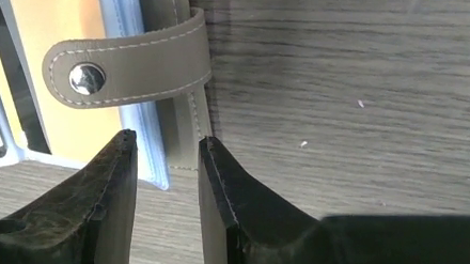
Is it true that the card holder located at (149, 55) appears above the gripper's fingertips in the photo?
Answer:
Yes
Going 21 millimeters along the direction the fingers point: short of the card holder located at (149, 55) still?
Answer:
No
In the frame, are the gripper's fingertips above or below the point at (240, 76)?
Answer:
Below
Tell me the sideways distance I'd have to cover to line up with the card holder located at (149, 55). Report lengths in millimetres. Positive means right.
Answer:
-4
